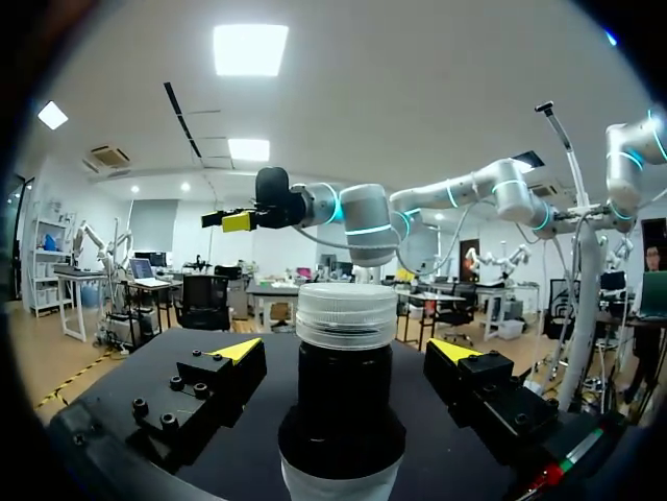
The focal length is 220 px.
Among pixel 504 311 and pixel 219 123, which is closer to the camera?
pixel 219 123

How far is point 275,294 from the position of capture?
146.0 cm

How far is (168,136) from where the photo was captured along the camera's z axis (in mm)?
1711

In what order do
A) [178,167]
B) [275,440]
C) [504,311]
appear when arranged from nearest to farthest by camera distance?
[275,440]
[178,167]
[504,311]

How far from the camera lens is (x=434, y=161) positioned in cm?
253.0

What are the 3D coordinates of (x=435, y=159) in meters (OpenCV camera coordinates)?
(1.228, -1.275, 2.478)

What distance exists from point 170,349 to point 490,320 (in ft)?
12.454

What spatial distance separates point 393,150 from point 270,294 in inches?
84.03

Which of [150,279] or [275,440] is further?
[150,279]

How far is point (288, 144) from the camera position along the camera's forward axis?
231.2 cm

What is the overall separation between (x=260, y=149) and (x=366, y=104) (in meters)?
1.388

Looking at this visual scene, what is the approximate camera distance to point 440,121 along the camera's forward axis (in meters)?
1.734

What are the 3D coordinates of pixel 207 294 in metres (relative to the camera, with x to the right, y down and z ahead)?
(-1.194, 0.335, 1.722)

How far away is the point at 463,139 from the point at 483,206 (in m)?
3.002

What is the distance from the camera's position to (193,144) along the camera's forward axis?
6.609 feet

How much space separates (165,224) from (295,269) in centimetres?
296.0

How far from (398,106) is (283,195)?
1.903 meters

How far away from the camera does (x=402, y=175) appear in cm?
305.7

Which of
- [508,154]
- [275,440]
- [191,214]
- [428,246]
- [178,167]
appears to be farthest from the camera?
[428,246]

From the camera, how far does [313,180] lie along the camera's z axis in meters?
3.162

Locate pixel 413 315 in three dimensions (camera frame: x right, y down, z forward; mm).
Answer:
(1293, 1029, 3686)

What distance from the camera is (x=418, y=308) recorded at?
3.547 meters

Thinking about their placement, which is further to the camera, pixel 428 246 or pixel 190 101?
pixel 428 246
